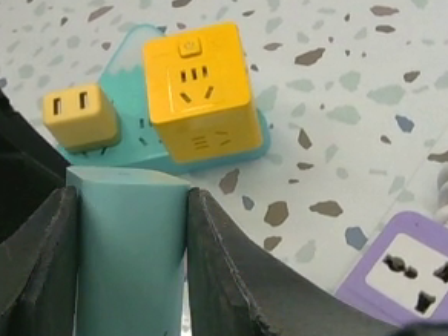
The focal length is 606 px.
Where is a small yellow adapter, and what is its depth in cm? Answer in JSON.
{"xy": [77, 117], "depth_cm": 37.7}
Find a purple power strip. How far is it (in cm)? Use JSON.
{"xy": [410, 277], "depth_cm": 29.6}
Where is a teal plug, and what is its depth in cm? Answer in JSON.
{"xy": [126, 269], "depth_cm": 12.8}
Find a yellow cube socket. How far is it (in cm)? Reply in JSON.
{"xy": [200, 92], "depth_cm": 34.1}
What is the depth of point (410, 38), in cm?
43.8
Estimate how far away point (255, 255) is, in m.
0.100
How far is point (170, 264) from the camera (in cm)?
9.6
